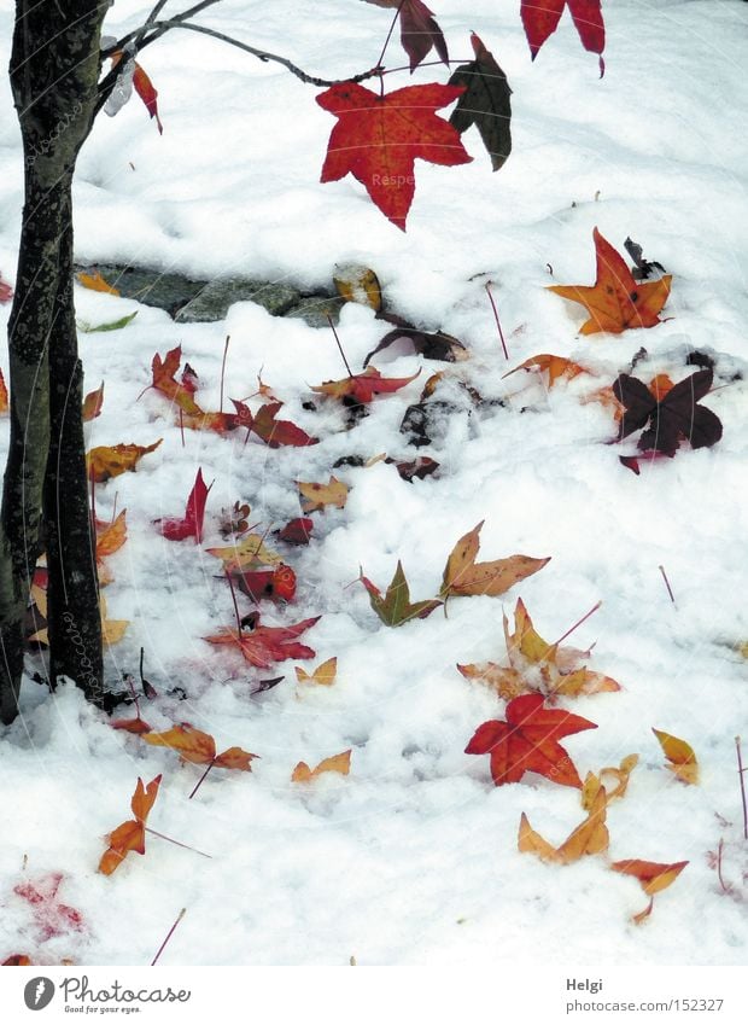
Of the red maple leaf @ 390,140 and the green leaf @ 397,600, the lower depth value goes to the red maple leaf.
The straight-line distance between the green leaf @ 397,600 and the twig @ 497,320 is 0.43 m.
Seen from the camera, the orange leaf @ 617,295 lies at a depth of 1.71 m.
Of the twig @ 497,320 and the point at 63,875, the camera is farther from the twig @ 497,320.
Seen from the camera, the rock @ 237,293 lies further off than the maple leaf @ 537,665 by about 0.43 m.
The distance between the lens and the point at 636,839 is 1.26 m.
Measured in 3D, the distance from the maple leaf @ 537,665 to the orange leaf @ 617,295 is 0.49 m.
